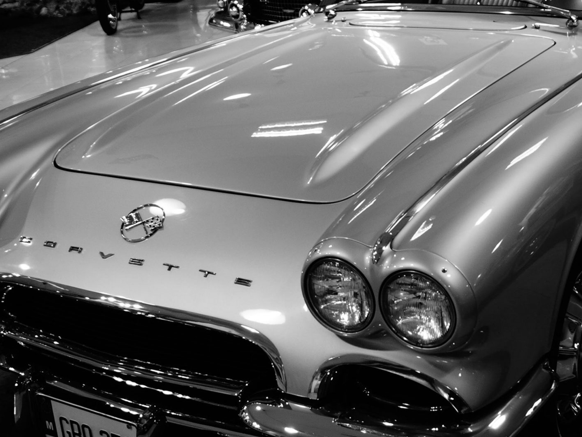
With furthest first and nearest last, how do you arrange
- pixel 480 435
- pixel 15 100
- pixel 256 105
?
pixel 15 100, pixel 256 105, pixel 480 435

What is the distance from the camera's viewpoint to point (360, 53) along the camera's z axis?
2.57 metres

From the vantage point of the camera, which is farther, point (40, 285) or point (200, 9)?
point (200, 9)

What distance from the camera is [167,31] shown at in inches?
340

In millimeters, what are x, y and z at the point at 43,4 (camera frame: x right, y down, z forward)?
(-2779, -2407, 10299)

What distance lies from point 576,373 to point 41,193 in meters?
1.29

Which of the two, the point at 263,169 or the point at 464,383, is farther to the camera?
the point at 263,169

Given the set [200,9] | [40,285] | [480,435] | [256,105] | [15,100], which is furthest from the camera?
[200,9]

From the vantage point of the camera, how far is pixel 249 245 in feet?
5.78

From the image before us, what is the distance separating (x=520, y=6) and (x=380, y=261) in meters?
1.55

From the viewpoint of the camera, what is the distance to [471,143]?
1866mm

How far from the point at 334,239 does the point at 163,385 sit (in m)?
0.50

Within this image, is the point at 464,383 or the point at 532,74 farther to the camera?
the point at 532,74

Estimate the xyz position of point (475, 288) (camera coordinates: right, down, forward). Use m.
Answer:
(0.31, 0.12, 1.50)

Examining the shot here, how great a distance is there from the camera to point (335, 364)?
5.27 ft

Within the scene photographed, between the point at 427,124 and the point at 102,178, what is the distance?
0.76 m

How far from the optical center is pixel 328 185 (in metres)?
1.85

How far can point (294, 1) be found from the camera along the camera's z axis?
218 inches

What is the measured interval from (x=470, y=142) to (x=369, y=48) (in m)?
0.82

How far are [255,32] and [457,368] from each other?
193 cm

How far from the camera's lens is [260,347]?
5.45ft

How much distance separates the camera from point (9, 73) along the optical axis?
7.44 m

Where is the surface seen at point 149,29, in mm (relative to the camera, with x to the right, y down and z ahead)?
(-1372, -1839, 8850)
